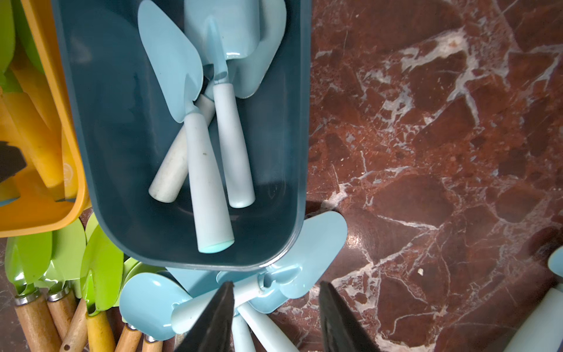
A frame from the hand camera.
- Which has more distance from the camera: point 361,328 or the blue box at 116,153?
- the blue box at 116,153
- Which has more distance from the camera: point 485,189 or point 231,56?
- point 485,189
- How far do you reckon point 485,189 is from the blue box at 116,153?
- 335mm
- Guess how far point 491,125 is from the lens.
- 173mm
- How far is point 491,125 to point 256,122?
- 210mm
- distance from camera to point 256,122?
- 193mm
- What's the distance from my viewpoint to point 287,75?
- 179mm
